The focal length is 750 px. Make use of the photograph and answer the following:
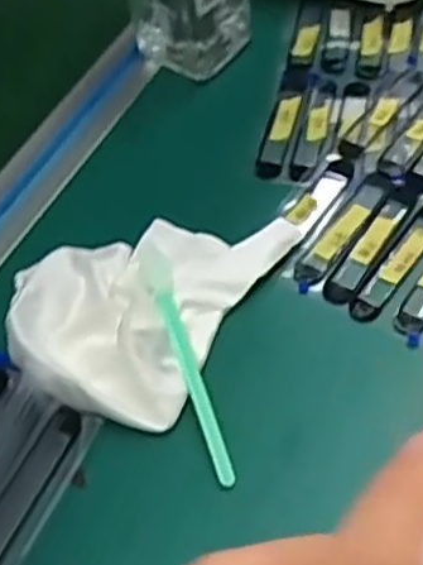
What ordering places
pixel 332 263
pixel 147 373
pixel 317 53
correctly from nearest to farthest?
pixel 147 373 → pixel 332 263 → pixel 317 53

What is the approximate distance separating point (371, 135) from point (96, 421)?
218mm

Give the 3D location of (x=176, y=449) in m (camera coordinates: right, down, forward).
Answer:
(-0.016, 0.072, 0.323)

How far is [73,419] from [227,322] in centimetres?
8.5

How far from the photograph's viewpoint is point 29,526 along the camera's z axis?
0.995ft

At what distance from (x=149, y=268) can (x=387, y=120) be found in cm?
16.0

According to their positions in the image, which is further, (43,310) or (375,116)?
(375,116)

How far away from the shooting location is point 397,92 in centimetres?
43.4

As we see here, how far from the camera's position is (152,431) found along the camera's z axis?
0.326 meters

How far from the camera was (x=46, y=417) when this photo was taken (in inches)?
12.76

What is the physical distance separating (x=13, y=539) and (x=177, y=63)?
0.295 metres

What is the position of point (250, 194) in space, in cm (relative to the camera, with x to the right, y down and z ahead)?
(2.2, -4.7, 41.5)

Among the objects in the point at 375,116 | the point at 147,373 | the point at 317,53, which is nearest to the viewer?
the point at 147,373

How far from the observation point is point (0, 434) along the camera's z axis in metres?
0.304

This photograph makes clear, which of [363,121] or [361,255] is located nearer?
[361,255]

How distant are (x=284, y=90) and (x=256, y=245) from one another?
0.123 m

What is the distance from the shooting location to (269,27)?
486 mm

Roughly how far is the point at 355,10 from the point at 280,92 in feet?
0.246

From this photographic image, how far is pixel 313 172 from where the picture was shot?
1.355ft

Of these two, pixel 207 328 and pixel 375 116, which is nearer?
pixel 207 328

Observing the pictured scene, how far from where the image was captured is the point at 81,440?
0.321 metres

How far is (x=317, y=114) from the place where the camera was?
0.434 meters

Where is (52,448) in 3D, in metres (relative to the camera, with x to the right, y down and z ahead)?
(-0.067, 0.070, 0.318)
